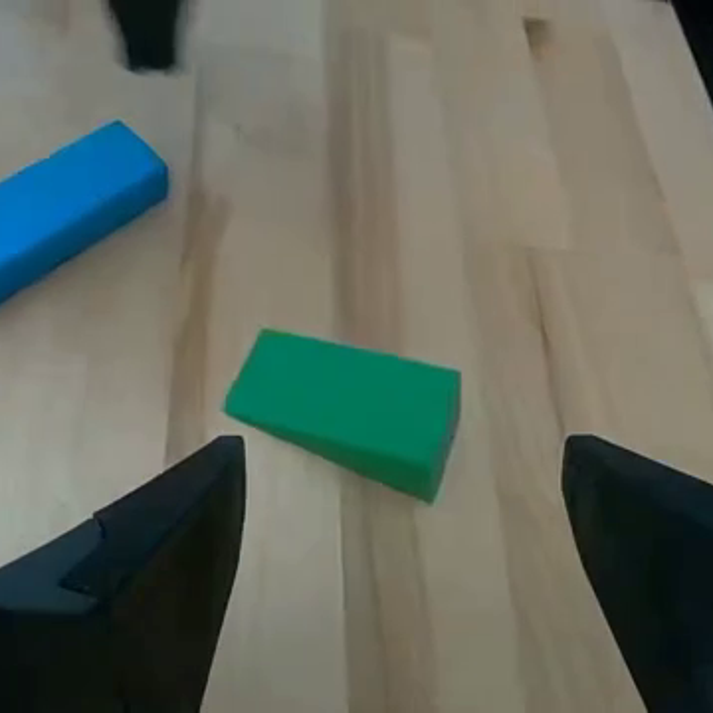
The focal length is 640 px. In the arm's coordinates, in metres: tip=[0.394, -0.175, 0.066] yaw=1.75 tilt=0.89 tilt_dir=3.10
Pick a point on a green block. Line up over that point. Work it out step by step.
Green block: at (359, 405)
Going straight down, the gripper lands at: (309, 560)
Error right in the image ≈ 0.009 m
Error up in the image ≈ 0.038 m
Image right, in the arm's axes = (cos(yaw), sin(yaw)) = (cos(1.75), sin(1.75)) = (-0.178, 0.984)
Image up, in the arm's axes = (-sin(yaw), cos(yaw)) = (-0.984, -0.178)
Move = error right × image right + error up × image up = 0.009 × (-0.178, 0.984) + 0.038 × (-0.984, -0.178) = (-0.039, 0.002) m
New position = tip + move = (0.394, -0.175) + (-0.039, 0.002) = (0.355, -0.173) m
Distance to move = √((-0.039)² + 0.002²) = 0.039 m
Lined up to begin with (within 0.02 m)? 0.039 ≥ 0.02, so no
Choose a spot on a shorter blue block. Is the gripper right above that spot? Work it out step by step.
Shorter blue block: at (32, 220)
Going straight down, the gripper lands at: (309, 560)
Error right in the image ≈ -0.084 m
Error up in the image ≈ 0.082 m
Image right, in the arm's axes = (cos(yaw), sin(yaw)) = (cos(1.75), sin(1.75)) = (-0.178, 0.984)
Image up, in the arm's axes = (-sin(yaw), cos(yaw)) = (-0.984, -0.178)
Move = error right × image right + error up × image up = -0.084 × (-0.178, 0.984) + 0.082 × (-0.984, -0.178) = (-0.066, -0.097) m
New position = tip + move = (0.394, -0.175) + (-0.066, -0.097) = (0.328, -0.272) m
Distance to move = √((-0.066)² + (-0.097)²) = 0.117 m
Lined up (within 0.02 m)? 0.117 ≥ 0.02, so no
